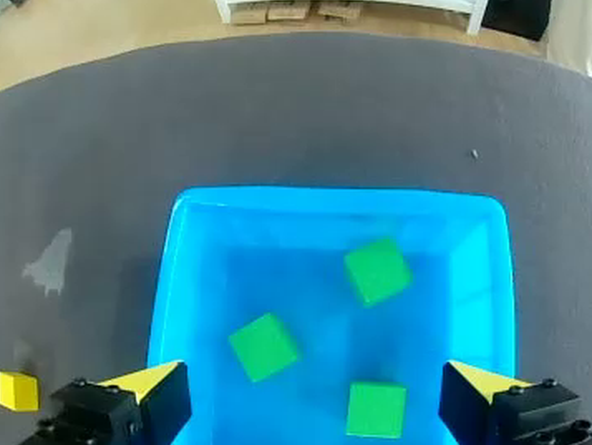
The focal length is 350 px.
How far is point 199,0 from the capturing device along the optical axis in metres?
1.553

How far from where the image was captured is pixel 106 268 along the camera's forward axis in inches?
9.97

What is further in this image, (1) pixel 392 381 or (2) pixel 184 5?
(2) pixel 184 5

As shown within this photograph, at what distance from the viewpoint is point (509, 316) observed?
13.5 cm

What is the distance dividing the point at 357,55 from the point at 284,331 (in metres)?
0.240

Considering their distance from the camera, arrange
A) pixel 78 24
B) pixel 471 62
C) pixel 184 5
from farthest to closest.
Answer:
1. pixel 78 24
2. pixel 184 5
3. pixel 471 62

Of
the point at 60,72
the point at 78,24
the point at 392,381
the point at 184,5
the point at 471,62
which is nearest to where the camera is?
the point at 392,381

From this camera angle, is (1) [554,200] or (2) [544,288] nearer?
(2) [544,288]

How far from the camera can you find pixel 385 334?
20.4 centimetres

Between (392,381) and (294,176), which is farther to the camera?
(294,176)

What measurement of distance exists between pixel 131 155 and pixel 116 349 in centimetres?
16.6

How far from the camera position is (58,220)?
0.282 m

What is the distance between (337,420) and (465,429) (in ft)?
0.416

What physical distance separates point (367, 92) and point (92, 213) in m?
0.258

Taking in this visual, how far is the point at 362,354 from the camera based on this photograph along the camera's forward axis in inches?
7.95

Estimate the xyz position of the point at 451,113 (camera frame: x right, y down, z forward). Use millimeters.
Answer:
(123, -90, 254)

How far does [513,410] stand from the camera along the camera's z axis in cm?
6.2

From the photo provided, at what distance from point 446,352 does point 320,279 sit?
9.3cm

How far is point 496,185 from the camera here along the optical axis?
0.228 metres

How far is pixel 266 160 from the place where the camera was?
10.32 inches

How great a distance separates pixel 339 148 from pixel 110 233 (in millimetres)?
197

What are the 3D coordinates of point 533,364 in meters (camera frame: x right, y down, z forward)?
(0.156, 0.093, 0.180)

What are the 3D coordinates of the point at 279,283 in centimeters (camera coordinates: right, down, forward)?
(-1.1, 3.9, 22.4)
